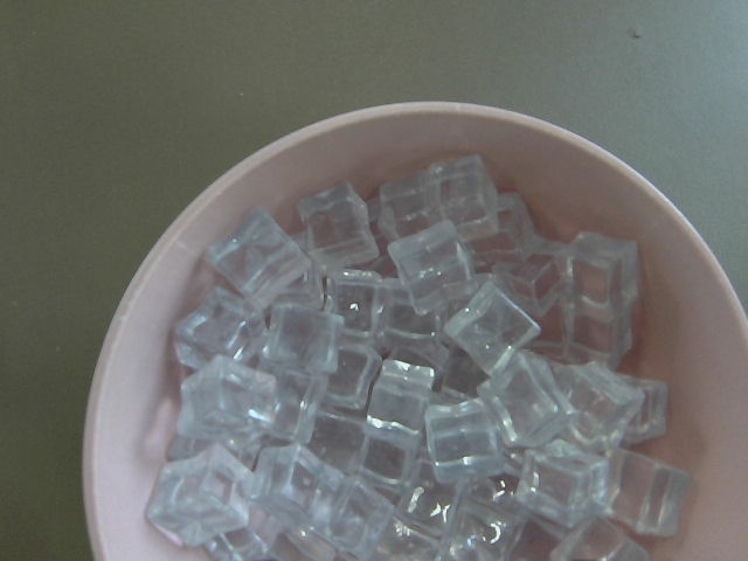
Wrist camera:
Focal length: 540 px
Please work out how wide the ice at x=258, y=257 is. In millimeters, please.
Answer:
25 mm
